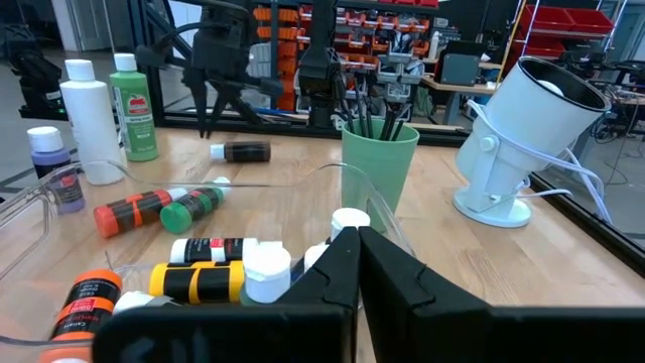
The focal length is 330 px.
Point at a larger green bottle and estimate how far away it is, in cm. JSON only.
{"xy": [128, 81], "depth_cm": 47.5}
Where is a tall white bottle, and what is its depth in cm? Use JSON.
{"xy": [86, 95], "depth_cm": 40.1}
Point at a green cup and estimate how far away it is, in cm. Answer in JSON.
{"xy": [381, 157], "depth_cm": 33.5}
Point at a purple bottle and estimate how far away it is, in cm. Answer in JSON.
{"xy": [50, 154], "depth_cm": 35.6}
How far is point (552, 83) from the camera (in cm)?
38.2
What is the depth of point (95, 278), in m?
0.244
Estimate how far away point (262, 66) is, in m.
2.350
